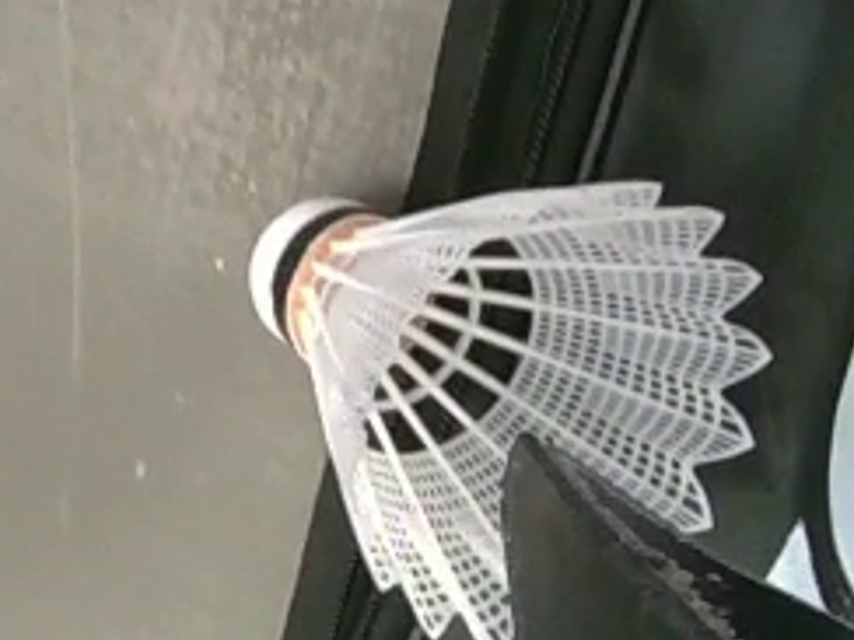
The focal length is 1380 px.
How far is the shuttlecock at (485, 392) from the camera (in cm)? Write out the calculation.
Real span ≈ 6.1 cm
Opposite edges: (332, 458), (754, 277)
Apparent span = √((754 - 332)² + (458 - 277)²) = 459 px
Depth = focal length · real span / apparent span = 1380 · 6.1 / 459 = 18.3 cm
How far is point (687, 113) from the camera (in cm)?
19.4
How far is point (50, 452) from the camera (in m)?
0.287
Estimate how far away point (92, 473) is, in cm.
28.3
